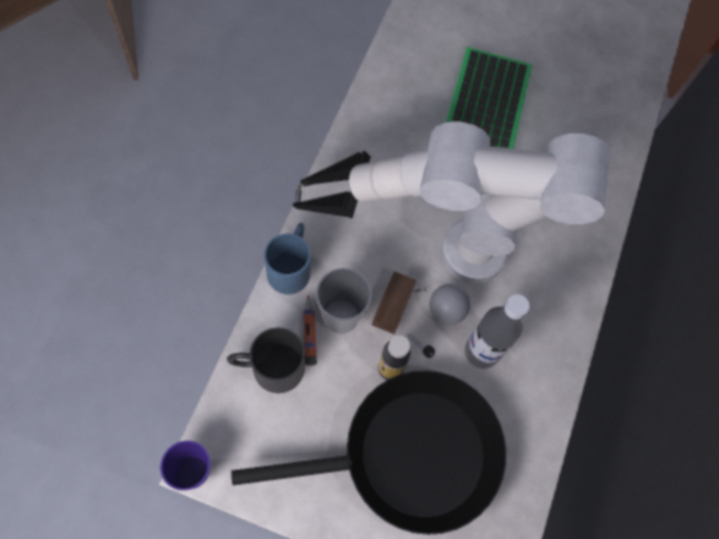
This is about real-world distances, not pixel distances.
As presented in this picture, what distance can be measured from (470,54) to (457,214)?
0.331 metres

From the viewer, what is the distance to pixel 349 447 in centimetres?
114.2

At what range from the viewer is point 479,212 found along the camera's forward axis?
1137 millimetres

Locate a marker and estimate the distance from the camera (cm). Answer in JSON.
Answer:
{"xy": [309, 333], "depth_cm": 122.6}

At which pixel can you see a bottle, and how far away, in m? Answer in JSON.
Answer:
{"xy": [393, 357], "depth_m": 1.123}

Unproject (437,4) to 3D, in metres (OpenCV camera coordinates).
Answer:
(0.155, -0.522, 1.507)

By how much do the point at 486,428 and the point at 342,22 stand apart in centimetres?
152.6

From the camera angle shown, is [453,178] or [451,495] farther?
[451,495]

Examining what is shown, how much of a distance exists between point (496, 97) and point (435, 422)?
611 mm

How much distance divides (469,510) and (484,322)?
0.278 metres

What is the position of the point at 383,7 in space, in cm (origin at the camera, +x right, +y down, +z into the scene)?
(7.6, -80.1, 234.9)

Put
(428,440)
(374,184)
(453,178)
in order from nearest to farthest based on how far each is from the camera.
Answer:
(453,178) → (374,184) → (428,440)

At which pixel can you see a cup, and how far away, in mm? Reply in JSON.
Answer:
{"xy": [185, 466], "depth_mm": 1155}

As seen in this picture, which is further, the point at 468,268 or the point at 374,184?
the point at 468,268

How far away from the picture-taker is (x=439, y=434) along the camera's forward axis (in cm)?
119.4

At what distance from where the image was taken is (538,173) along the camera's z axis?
100.4cm

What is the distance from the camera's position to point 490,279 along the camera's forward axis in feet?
4.233

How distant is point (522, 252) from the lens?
4.332 ft

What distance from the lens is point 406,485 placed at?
1.163 meters

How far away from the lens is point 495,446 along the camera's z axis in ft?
3.829
